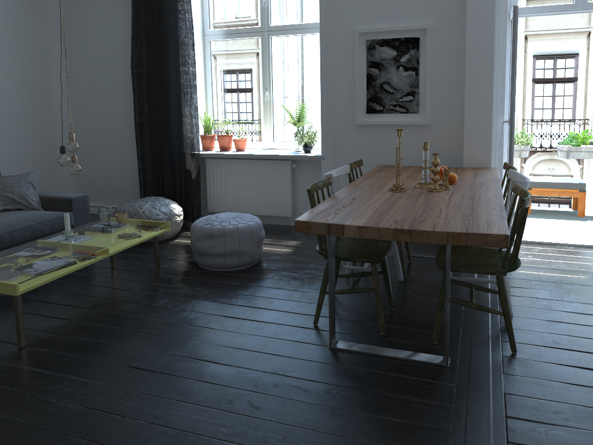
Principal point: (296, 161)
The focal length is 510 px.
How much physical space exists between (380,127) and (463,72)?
2.90 ft

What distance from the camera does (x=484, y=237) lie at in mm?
2295

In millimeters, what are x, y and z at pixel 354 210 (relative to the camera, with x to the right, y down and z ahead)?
(320, 268, 2830)

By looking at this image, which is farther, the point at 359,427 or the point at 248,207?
the point at 248,207

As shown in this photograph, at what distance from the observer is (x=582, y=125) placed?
11.2 metres

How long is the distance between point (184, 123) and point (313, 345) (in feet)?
10.7

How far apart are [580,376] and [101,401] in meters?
2.23

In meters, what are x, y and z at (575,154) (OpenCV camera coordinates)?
(3.11, -0.08, 5.70)

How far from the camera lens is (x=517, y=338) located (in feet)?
9.23

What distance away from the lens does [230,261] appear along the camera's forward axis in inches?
157

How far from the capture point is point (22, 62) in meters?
5.42

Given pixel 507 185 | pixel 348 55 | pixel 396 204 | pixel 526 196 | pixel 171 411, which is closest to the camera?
pixel 171 411

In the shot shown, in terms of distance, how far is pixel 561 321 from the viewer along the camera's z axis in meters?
3.00

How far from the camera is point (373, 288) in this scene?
290 centimetres

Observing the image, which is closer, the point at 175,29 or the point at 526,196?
the point at 526,196

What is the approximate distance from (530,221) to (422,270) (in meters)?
2.08

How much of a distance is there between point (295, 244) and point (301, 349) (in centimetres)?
196

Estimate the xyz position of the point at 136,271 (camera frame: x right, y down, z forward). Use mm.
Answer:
(-1262, 868, 4035)

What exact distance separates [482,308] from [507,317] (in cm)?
13

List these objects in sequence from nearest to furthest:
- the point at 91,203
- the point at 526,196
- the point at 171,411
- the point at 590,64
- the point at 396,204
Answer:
the point at 171,411 < the point at 526,196 < the point at 396,204 < the point at 91,203 < the point at 590,64

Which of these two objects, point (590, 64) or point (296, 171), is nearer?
point (296, 171)

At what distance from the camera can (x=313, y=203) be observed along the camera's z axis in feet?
9.62

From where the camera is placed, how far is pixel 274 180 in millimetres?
5300
